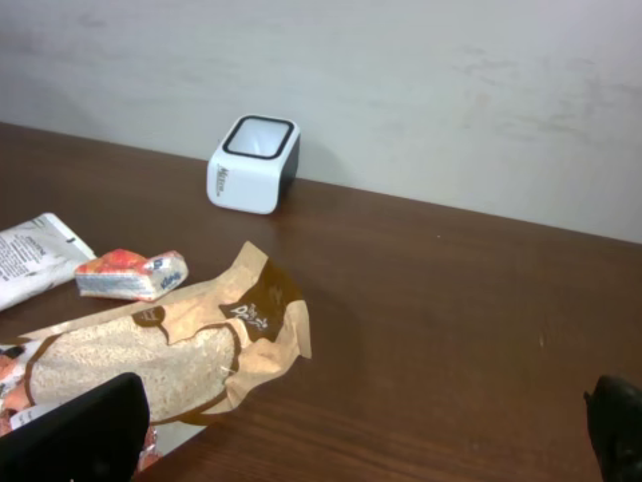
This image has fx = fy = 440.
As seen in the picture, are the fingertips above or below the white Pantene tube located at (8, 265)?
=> Below
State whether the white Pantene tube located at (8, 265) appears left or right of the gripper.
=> Left
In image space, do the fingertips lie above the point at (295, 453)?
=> Yes
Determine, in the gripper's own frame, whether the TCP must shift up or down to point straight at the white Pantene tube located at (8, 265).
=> Down
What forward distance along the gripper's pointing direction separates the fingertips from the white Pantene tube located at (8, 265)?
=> Around 23.1 cm
